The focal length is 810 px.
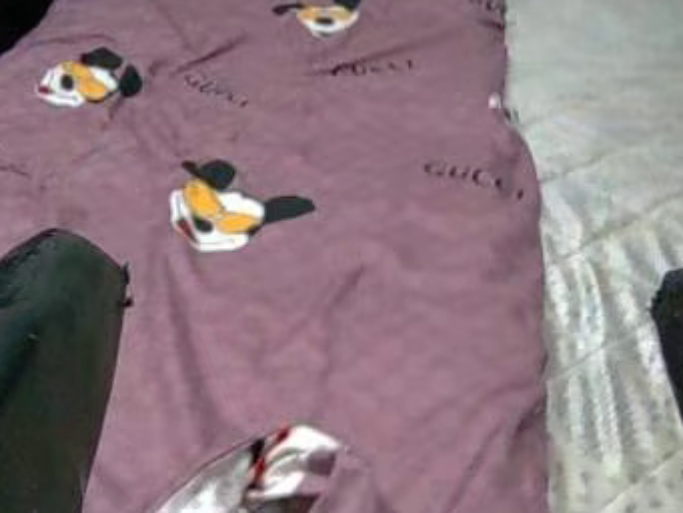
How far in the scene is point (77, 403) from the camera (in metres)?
0.084

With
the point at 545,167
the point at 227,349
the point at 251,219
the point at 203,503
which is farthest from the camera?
the point at 545,167

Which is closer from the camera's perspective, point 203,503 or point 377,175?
point 203,503

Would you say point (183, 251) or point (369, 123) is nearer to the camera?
point (183, 251)

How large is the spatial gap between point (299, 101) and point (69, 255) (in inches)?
31.12

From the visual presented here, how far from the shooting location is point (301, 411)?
1.707ft

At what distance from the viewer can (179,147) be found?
30.74 inches

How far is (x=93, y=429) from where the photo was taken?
0.303 ft

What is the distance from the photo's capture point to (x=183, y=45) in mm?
954

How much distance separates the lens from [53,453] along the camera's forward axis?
7.7cm

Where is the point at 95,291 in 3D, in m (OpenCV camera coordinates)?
(-0.027, 0.004, 0.090)

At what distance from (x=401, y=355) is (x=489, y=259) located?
137 mm

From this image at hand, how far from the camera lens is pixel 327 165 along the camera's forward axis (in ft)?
2.494

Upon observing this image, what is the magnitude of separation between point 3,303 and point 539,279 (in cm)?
60.5

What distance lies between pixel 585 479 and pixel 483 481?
0.081 metres

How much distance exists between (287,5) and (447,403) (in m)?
0.691

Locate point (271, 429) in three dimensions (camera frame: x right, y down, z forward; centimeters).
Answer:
(-4.4, 10.8, 51.0)

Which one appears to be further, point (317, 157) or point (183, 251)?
point (317, 157)

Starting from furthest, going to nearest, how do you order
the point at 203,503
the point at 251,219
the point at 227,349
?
the point at 251,219 > the point at 227,349 > the point at 203,503

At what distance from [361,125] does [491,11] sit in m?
0.346

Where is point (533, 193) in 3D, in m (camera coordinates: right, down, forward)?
(0.175, -0.057, 0.751)

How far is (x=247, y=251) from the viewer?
0.656 metres

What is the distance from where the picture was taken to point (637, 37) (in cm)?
109.1
